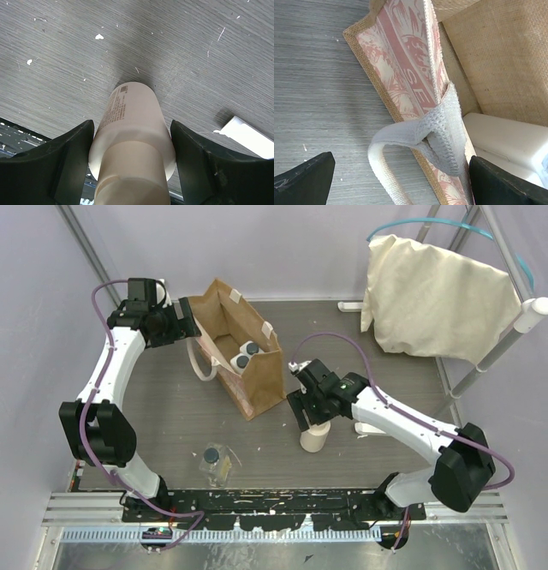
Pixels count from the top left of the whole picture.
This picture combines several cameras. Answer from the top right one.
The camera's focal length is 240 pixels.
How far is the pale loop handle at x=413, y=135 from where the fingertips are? Roughly 32 mm.
